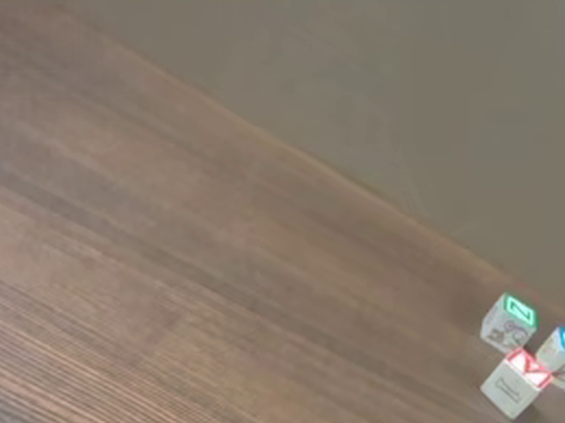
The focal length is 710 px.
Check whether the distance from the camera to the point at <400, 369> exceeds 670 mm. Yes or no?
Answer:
No.
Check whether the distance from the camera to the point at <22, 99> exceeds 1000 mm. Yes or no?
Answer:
No.
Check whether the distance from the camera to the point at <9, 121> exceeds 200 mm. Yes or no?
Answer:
Yes.
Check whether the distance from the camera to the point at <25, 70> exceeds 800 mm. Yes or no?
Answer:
No.
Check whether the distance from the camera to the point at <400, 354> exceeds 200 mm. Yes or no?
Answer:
Yes.
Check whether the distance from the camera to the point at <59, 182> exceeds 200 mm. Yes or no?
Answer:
Yes.
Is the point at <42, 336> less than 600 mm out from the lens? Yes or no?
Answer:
Yes.
